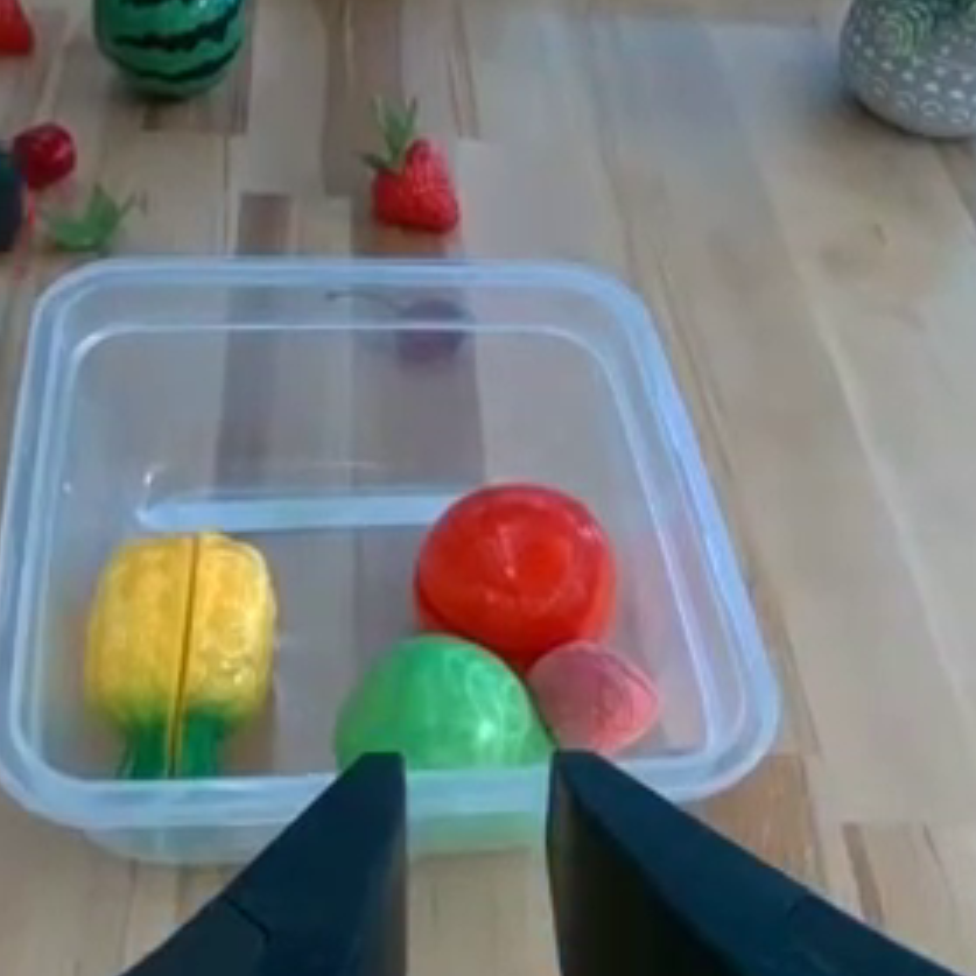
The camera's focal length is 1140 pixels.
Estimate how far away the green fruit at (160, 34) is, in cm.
43.4
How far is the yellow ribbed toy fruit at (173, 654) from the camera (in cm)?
27.6
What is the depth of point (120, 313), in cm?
30.4
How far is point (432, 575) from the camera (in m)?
0.29
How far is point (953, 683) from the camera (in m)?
0.33
